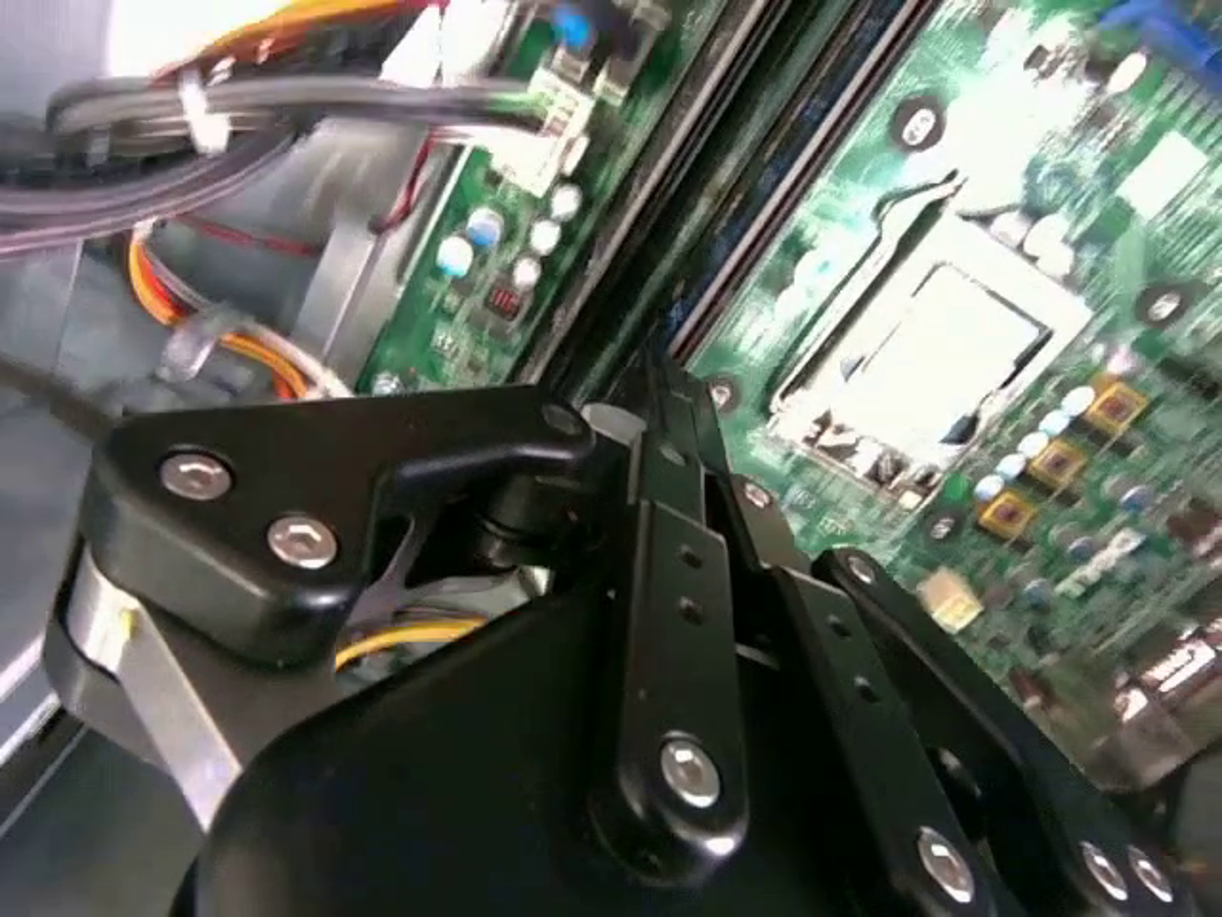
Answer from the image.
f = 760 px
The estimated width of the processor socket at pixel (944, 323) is 6.6 centimetres.
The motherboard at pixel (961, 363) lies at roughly 18.0 centimetres from the camera.
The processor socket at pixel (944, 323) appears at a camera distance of 17.6 centimetres.
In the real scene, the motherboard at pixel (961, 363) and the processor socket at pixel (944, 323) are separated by 1.2 centimetres, point to point.
